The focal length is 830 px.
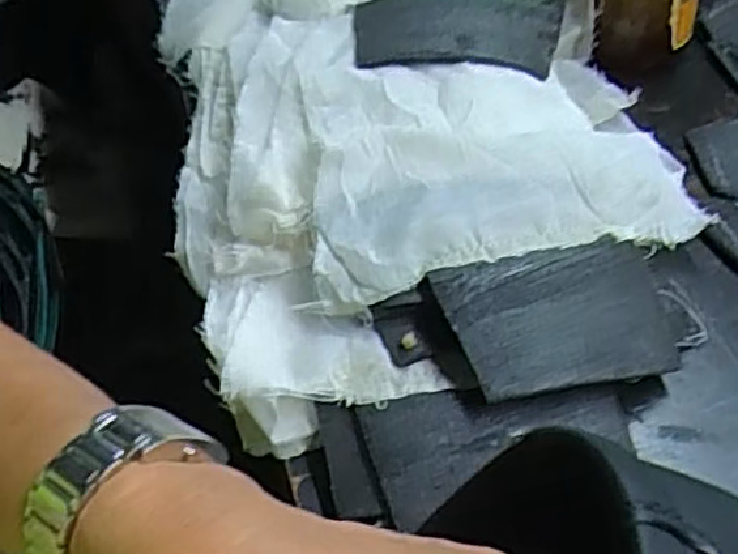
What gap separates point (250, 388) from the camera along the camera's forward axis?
33.7 cm

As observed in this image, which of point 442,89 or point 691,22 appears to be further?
point 691,22

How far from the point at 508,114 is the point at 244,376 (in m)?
0.18

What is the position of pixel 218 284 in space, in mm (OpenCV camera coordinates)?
(-71, 4, 396)

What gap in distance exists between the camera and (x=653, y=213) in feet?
1.29

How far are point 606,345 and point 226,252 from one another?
18.0cm

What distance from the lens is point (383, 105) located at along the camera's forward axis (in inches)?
16.41

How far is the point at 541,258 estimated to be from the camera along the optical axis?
35.2 cm

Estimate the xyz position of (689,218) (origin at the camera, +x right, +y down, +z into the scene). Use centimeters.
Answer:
(15.6, -2.8, 40.2)

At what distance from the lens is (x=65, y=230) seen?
758 millimetres

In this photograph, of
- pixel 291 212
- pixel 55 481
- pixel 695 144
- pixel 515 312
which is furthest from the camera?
pixel 695 144

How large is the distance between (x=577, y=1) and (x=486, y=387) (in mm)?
264

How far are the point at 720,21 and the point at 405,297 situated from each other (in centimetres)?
30.7

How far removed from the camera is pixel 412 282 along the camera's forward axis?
35.2cm

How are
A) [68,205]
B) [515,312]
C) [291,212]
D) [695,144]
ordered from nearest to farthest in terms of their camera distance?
[515,312]
[291,212]
[695,144]
[68,205]

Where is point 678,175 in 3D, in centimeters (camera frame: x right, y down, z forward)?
(15.8, -5.1, 42.1)

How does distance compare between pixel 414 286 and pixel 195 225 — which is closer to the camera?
pixel 414 286

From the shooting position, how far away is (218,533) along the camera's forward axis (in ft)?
0.60

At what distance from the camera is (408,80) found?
42.6 cm

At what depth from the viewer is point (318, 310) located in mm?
364

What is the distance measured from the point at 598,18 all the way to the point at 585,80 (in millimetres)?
35

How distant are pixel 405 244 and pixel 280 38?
0.610 feet

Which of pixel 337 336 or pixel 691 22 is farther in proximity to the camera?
pixel 691 22
